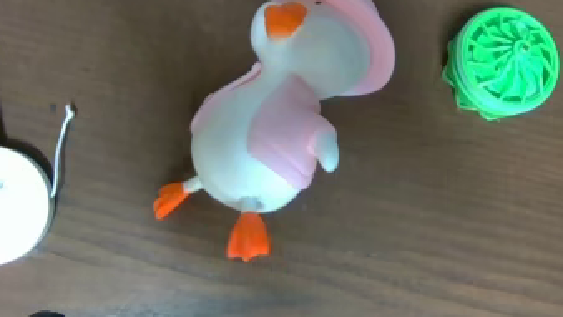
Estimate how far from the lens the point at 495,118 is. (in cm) around 26.7 cm
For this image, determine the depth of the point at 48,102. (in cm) around 25.0 cm
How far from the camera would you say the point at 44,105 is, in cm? around 25.0 cm
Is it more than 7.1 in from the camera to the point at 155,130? yes
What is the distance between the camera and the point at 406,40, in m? around 0.269 m
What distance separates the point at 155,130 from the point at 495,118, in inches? around 6.6 in
